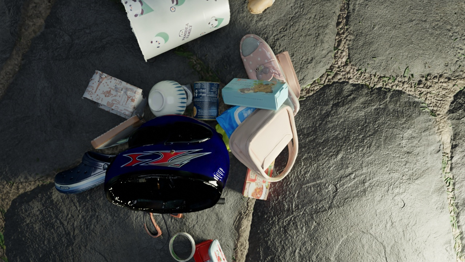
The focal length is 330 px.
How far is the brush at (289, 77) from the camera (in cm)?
99.3
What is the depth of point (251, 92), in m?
0.911
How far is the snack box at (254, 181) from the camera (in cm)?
102.8
